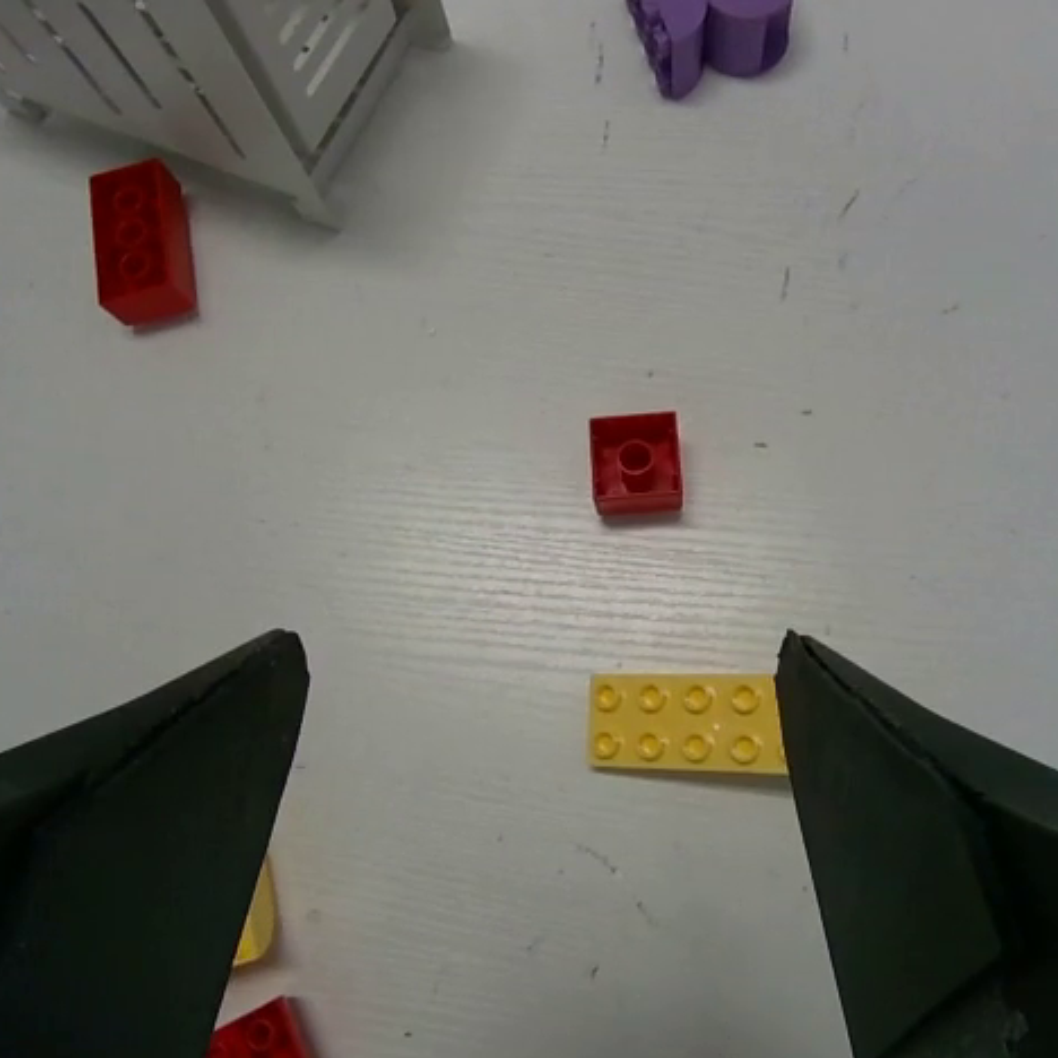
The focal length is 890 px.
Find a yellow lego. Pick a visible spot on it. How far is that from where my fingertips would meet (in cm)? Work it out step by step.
Where the fingertips would meet: pixel (539, 654), depth ≈ 14.9 cm
Yellow lego: pixel (654, 722), depth ≈ 29.9 cm
Forward = object depth − fingertip depth = 29.9 − 14.9 = 15.0 cm
Right of the fingertips ≈ 3.2 cm
Down from the fingertips ≈ 3.9 cm
Distance = √(forward² + right² + down²) = √(15.0² + 3.2² + 3.9²) = 15.8 cm
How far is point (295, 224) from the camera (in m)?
0.384
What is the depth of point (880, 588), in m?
0.317
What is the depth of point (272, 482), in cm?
35.5
